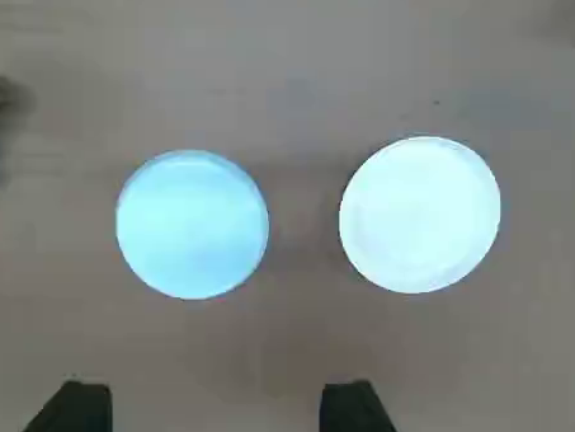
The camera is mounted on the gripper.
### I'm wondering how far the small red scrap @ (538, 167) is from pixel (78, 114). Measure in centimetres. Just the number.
small red scrap not found

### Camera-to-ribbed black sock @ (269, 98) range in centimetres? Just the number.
not in this picture

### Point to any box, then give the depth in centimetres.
not in view

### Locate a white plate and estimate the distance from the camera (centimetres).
(422, 215), 59.0 cm

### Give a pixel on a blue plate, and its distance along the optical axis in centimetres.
(192, 222), 55.2 cm

